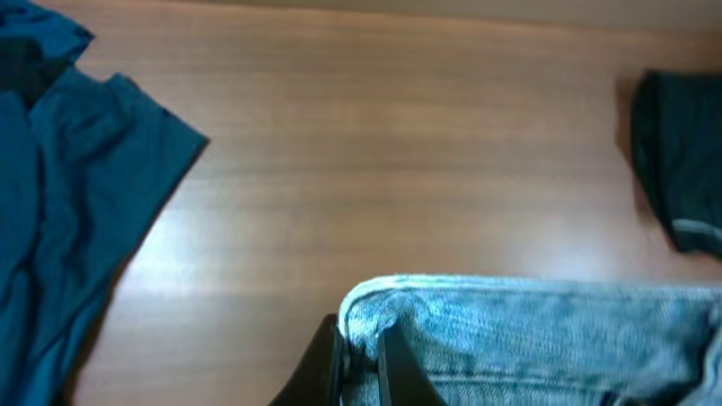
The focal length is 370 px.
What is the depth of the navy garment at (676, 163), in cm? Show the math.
Real span ≈ 23.4 cm
Edges: (676, 74), (676, 248)
Span in the image = 248 − 74 = 174 px
Distance from the camera = focal length × real span ÷ span in the image = 370 × 23.4 ÷ 174 = 49.8 cm
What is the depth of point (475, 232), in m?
0.47
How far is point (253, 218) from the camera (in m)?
0.44
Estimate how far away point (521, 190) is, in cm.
48.6
